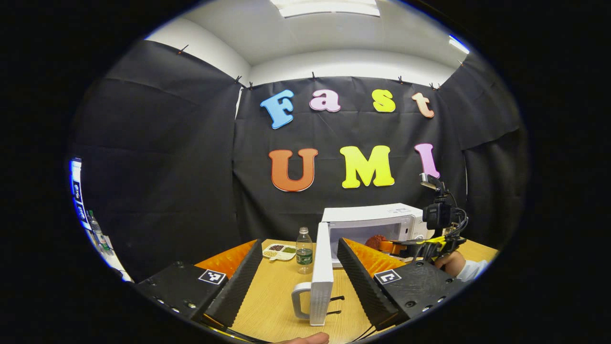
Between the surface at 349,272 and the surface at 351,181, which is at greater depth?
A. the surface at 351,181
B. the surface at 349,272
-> A. the surface at 351,181
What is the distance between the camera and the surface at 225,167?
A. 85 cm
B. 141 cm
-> A. 85 cm
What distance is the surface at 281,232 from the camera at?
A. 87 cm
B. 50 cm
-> A. 87 cm
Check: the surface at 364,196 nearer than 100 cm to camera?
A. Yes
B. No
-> A. Yes
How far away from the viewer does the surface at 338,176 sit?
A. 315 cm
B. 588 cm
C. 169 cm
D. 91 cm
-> D. 91 cm
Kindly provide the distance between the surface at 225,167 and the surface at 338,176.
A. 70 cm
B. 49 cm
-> A. 70 cm
